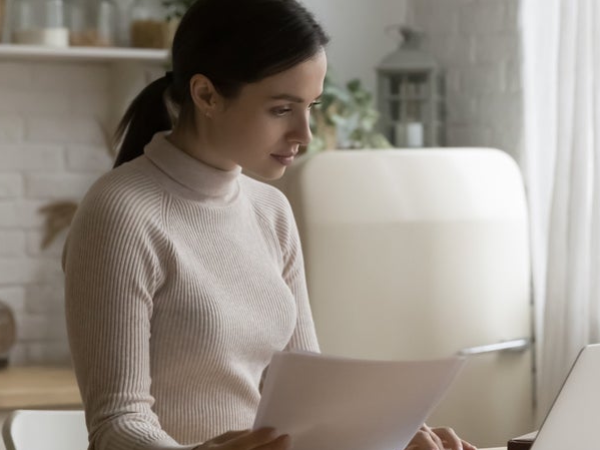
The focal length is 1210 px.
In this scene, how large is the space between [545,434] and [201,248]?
1.88 ft

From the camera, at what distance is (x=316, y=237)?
115 inches

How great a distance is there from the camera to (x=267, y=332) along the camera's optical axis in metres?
1.76

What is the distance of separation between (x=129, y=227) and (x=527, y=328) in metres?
1.86

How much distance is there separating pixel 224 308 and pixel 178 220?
140 millimetres

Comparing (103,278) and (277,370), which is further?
(103,278)

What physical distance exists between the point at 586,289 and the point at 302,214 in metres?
0.77

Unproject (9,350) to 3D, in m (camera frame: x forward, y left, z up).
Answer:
(3.50, 0.83, -0.36)

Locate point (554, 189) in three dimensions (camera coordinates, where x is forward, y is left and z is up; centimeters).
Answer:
(315, -67, 9)

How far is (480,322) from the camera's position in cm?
312

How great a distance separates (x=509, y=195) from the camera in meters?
3.21

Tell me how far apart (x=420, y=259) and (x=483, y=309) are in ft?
0.79

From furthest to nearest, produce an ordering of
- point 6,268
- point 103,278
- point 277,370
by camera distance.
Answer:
point 6,268 > point 103,278 > point 277,370

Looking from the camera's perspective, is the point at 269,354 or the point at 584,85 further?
the point at 584,85

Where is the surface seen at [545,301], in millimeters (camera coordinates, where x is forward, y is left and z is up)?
(3204, -655, -203)

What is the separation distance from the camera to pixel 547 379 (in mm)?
3207

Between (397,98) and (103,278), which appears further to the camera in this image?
(397,98)

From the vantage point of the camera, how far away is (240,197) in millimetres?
1868

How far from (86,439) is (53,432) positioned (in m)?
0.07

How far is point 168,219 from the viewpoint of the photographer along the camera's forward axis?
1.69 m

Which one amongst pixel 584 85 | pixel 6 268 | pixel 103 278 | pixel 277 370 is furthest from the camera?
pixel 6 268

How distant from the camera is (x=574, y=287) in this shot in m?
3.09

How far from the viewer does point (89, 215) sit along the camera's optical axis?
1.61 meters
